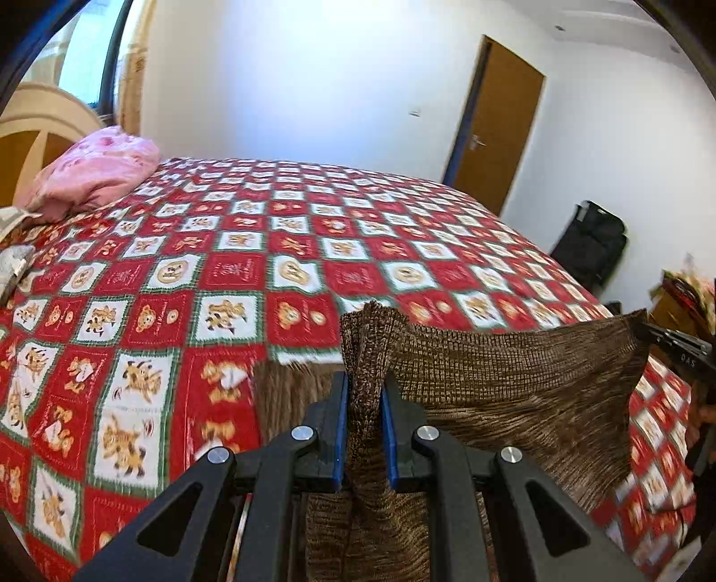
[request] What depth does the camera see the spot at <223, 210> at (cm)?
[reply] From where the picture was taken, the spot at <223, 210> is about 55.5 cm away.
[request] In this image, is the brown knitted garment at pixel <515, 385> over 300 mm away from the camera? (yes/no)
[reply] no
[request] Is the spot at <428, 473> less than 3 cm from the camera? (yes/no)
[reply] no
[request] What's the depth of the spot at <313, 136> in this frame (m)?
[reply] From the lens, the spot at <313, 136> is about 1.754 m away.
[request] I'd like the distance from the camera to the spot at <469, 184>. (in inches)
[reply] Along the camera's viewing axis, the spot at <469, 184> is 90.5 in out.
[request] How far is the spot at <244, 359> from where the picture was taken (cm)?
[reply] In this image, the depth of the spot at <244, 359> is roughly 27.0 cm.
